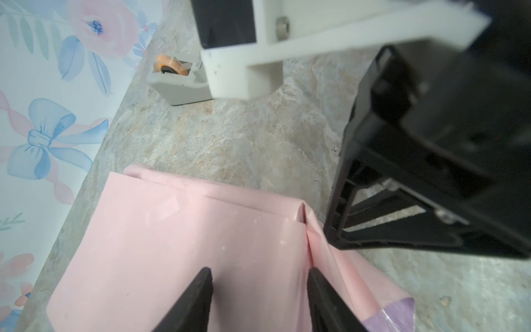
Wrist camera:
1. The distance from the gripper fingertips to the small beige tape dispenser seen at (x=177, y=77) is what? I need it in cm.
28.3
